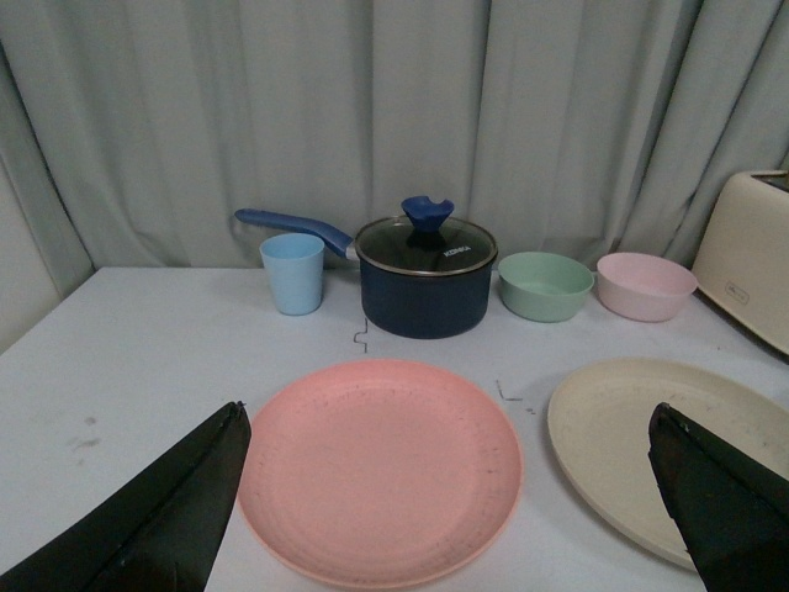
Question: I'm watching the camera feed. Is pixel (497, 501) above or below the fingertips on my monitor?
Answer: below

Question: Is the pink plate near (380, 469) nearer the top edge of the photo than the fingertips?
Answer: no

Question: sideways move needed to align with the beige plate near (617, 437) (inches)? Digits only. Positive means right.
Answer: 7.5

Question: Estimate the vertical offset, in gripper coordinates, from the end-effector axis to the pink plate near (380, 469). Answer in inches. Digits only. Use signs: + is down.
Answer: 10.0

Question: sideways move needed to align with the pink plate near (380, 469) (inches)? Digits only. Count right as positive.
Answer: -0.8

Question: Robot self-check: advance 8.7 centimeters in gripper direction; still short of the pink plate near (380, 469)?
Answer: yes

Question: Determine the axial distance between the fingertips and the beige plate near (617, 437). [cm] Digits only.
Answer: 24.0

